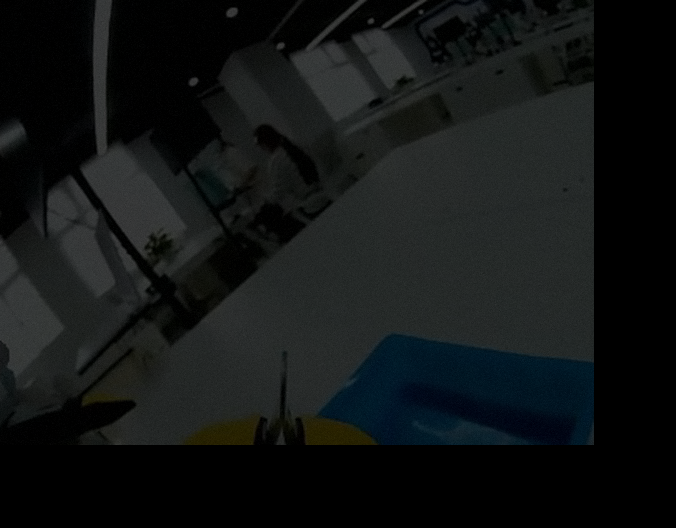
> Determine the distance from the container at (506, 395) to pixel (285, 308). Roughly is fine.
~40 cm
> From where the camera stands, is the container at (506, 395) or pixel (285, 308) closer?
The container at (506, 395)
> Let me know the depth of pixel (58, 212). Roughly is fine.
~347 cm
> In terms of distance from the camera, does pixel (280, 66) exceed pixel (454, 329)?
Yes
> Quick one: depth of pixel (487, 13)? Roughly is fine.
~361 cm
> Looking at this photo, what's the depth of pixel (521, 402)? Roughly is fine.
~14 cm
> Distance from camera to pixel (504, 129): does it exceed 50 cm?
Yes
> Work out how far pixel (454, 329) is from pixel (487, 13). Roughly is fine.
~549 cm
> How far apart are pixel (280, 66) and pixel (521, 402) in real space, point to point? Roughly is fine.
~443 cm
